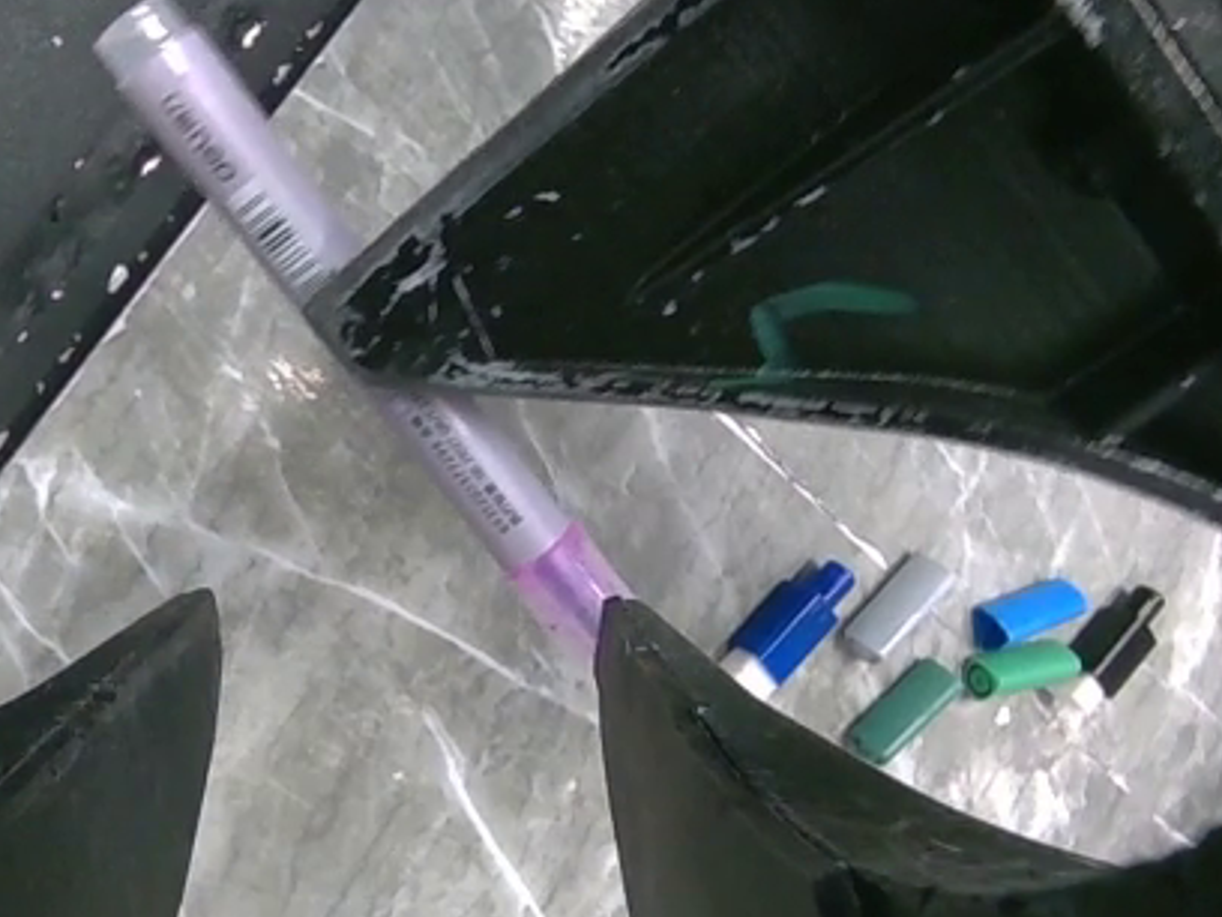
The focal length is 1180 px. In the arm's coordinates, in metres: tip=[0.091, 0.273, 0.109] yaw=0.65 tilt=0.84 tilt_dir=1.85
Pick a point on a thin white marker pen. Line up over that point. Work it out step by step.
Thin white marker pen: pixel (166, 64)
Where the gripper would land: (239, 516)
Error right in the picture ≈ -0.028 m
Error up in the picture ≈ 0.066 m
Picture right, in the arm's axes = (cos(yaw), sin(yaw)) = (cos(0.65), sin(0.65)) = (0.796, 0.605)
Picture up, in the arm's axes = (-sin(yaw), cos(yaw)) = (-0.605, 0.796)
Move = error right × picture right + error up × picture up = -0.028 × (0.796, 0.605) + 0.066 × (-0.605, 0.796) = (-0.062, 0.036) m
Target = tip + move = (0.091, 0.273) + (-0.062, 0.036) = (0.029, 0.309) m
Distance to move = √((-0.062)² + 0.036²) = 0.072 m
Lined up to begin with (within 0.02 m)? 0.072 ≥ 0.02, so no
